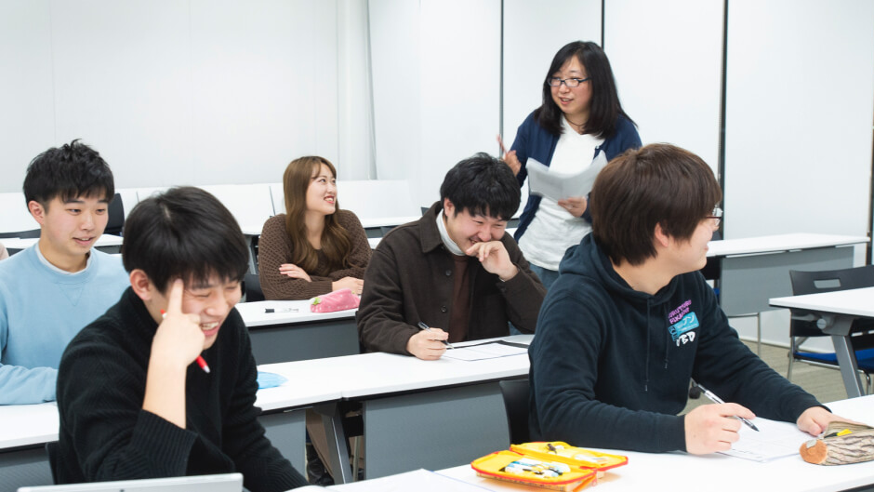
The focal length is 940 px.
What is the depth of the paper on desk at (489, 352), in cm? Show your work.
Edges: (443, 357), (525, 348)
Real span ≈ 21.7 cm
Span in the image = √((525 - 443)² + (357 - 348)²) = 82 px
Depth = focal length × real span / span in the image = 940 × 21.7 / 82 = 248.8 cm
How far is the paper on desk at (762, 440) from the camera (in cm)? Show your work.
Edges: (721, 452), (812, 437)
Real span ≈ 15.6 cm
Span in the image = √((812 - 721)² + (452 - 437)²) = 92 px
Depth = focal length × real span / span in the image = 940 × 15.6 / 92 = 159.4 cm
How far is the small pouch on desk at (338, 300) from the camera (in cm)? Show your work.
Edges: (309, 305), (360, 297)
Real span ≈ 17.5 cm
Span in the image = √((360 - 309)² + (305 - 297)²) = 52 px
Depth = focal length × real span / span in the image = 940 × 17.5 / 52 = 316.3 cm
